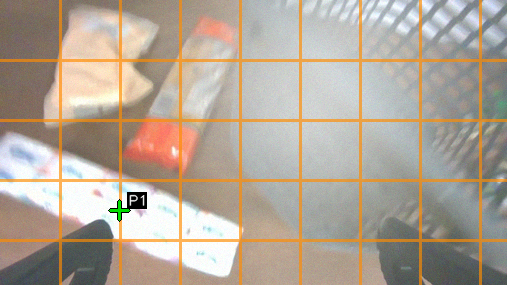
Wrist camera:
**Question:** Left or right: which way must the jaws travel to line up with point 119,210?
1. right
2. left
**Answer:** 2

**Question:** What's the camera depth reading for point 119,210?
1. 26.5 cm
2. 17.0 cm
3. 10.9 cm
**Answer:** 1

